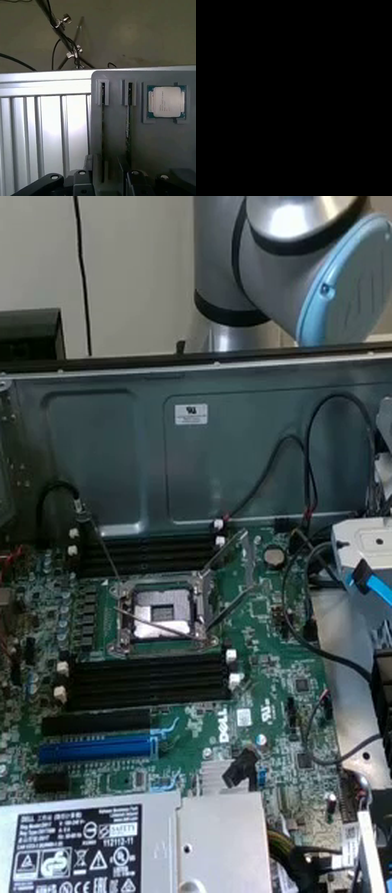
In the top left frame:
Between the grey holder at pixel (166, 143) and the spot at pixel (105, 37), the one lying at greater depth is the spot at pixel (105, 37).
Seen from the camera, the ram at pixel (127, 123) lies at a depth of 226 mm.
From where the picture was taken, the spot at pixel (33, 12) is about 1093 mm away.
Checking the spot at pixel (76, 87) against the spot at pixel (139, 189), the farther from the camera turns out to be the spot at pixel (76, 87).
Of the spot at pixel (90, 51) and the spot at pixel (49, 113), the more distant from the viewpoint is the spot at pixel (90, 51).
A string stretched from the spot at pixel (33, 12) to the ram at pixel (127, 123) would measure 1174 mm.
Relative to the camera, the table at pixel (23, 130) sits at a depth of 243 mm.
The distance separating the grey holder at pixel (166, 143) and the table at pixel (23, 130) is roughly 215 mm.
